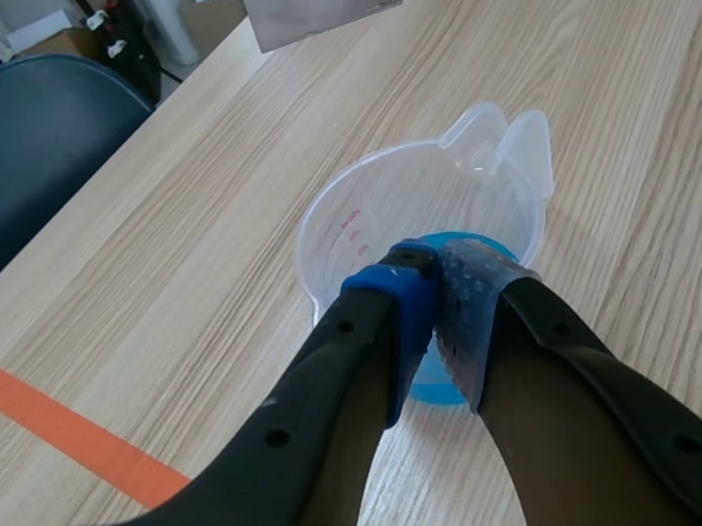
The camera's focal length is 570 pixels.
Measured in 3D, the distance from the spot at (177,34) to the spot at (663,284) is 2.191 meters.
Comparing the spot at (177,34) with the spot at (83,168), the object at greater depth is the spot at (177,34).
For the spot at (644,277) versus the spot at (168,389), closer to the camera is the spot at (644,277).
